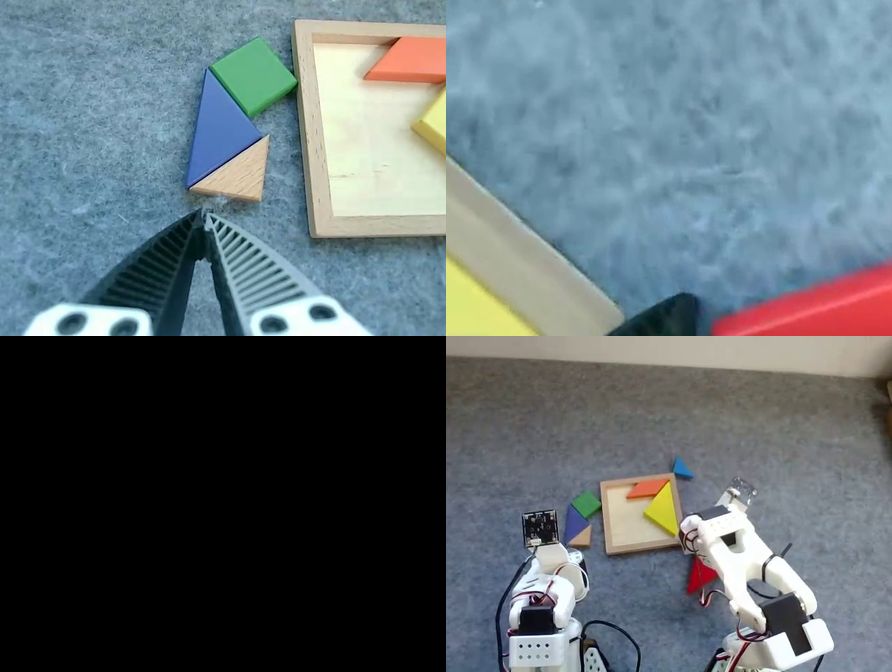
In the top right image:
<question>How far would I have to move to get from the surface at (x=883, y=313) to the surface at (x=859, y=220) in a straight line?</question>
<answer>1.9 cm</answer>
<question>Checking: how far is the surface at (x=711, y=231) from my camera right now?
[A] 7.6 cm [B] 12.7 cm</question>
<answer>[B] 12.7 cm</answer>
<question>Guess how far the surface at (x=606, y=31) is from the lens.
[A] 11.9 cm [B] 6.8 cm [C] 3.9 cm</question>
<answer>[A] 11.9 cm</answer>
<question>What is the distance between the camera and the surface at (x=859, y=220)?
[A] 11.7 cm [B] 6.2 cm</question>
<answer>[A] 11.7 cm</answer>
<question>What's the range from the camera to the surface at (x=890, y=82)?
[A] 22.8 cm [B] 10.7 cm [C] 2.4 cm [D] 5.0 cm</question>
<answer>[B] 10.7 cm</answer>
